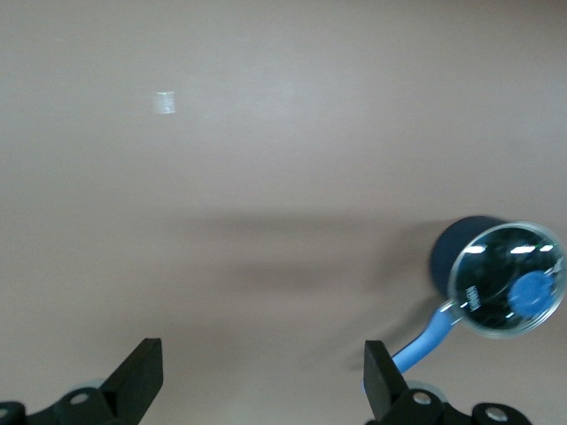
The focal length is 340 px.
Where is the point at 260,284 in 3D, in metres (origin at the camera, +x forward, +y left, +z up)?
(0.564, 0.043, -0.112)

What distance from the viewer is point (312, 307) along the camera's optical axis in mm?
575

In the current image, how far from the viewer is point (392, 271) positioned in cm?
56.6

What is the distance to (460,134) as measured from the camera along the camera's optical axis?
1.716 ft

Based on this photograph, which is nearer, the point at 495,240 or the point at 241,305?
the point at 495,240

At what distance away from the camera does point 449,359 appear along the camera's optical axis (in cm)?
60.4

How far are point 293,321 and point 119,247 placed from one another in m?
0.308

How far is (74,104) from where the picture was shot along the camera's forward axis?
49.5 centimetres

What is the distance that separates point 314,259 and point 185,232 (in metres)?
0.211

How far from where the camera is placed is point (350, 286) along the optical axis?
1.869 feet

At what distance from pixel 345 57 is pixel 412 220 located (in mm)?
270

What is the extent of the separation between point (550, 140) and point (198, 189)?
0.551m

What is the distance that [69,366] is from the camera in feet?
1.912

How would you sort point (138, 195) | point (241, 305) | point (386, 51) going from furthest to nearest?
point (241, 305), point (138, 195), point (386, 51)

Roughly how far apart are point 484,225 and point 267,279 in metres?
0.335

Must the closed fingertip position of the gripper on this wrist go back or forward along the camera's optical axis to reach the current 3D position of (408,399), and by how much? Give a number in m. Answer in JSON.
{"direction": "back", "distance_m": 0.061}

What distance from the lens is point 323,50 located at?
1.612ft

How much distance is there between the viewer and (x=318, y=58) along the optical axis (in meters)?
0.493

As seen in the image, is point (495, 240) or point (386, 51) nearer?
point (495, 240)

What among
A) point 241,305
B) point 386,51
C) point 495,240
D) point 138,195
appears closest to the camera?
point 495,240

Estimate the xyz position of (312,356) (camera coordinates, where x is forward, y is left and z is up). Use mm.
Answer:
(595, -45, -243)

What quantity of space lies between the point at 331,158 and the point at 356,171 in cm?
4.3

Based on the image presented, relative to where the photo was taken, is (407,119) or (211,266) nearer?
(407,119)

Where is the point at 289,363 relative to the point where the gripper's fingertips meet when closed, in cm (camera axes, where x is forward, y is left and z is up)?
(43.2, -1.6, -19.4)

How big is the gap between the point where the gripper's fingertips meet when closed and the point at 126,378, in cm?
6.6

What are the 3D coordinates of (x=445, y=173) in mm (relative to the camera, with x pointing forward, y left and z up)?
(535, -249, 68)

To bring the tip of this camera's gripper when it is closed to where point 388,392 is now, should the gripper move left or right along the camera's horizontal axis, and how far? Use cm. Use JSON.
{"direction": "right", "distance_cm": 4.4}
